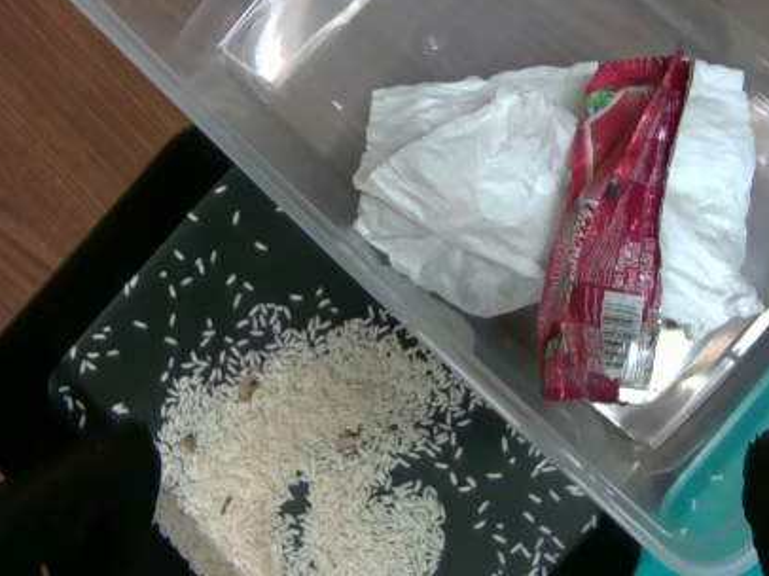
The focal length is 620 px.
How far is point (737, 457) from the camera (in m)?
0.273
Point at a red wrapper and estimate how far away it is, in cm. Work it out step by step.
Location: (597, 317)
Edges: (588, 399), (631, 61)
Span in the image = sqrt((631 - 588)^2 + (399 - 61)^2) = 341 px
True span: about 12.6 cm
Distance = focal length * true span / span in the image = 620 * 12.6 / 341 = 22.9 cm
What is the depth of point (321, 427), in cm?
29.7
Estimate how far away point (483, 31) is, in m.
0.304
